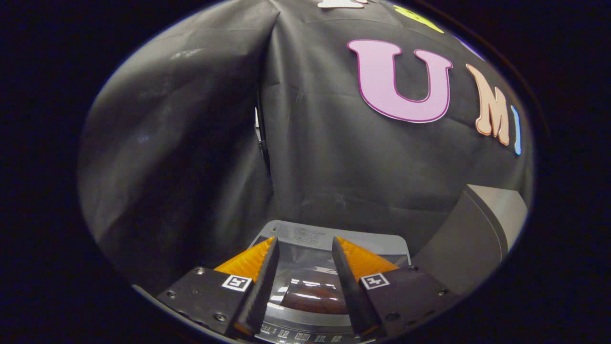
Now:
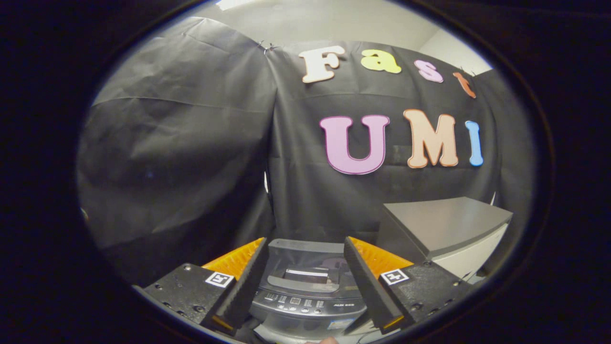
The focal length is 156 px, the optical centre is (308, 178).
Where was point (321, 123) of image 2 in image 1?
[351, 45]
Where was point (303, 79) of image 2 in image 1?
[319, 5]
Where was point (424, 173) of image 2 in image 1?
[485, 144]
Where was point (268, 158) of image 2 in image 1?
[261, 89]
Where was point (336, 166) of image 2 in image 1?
[375, 104]
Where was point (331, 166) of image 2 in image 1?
[365, 102]
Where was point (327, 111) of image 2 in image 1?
[359, 34]
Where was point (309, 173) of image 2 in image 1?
[329, 111]
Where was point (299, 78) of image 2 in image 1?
[312, 5]
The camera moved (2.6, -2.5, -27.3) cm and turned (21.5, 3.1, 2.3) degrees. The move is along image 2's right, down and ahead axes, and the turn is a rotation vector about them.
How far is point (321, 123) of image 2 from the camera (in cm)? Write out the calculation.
Match in image 1: (351, 45)
Lens distortion: too large to triangulate
Depth ≈ 67.2 cm
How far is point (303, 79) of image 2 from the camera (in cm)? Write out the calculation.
Match in image 1: (319, 5)
Lens distortion: too large to triangulate
Depth ≈ 65.4 cm
